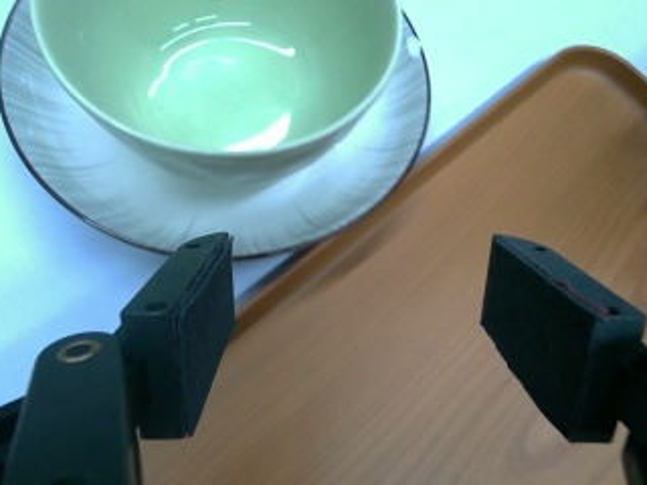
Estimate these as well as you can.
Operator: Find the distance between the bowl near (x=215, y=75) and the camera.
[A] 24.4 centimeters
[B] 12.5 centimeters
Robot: [A]
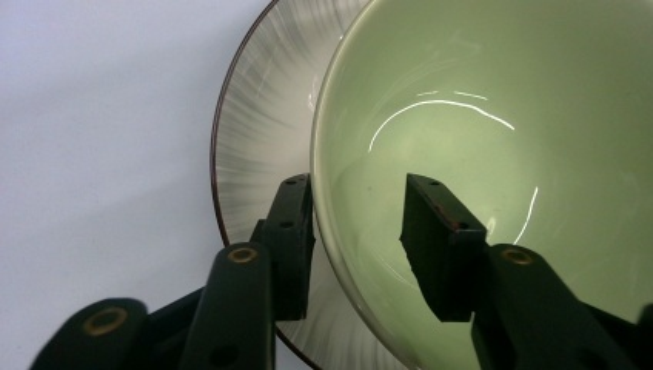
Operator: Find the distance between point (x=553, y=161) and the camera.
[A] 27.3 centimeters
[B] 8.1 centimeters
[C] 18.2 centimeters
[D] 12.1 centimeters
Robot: [C]
